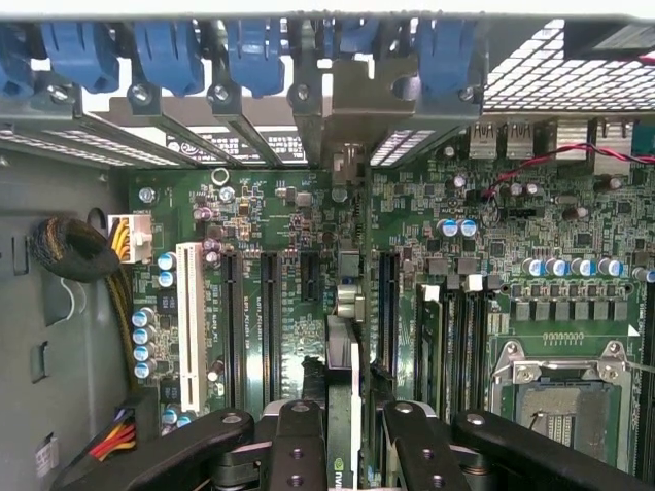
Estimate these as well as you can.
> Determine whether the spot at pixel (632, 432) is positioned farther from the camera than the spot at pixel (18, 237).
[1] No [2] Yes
2
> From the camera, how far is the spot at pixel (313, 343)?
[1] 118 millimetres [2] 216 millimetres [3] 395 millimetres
2
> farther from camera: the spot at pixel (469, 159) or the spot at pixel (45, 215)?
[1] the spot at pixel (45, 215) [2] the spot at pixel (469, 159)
2
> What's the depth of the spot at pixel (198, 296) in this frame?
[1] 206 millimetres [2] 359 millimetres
1
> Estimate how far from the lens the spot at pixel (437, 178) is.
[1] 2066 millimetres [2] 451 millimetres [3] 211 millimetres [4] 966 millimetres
3
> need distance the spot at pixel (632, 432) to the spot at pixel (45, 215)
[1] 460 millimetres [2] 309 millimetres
2
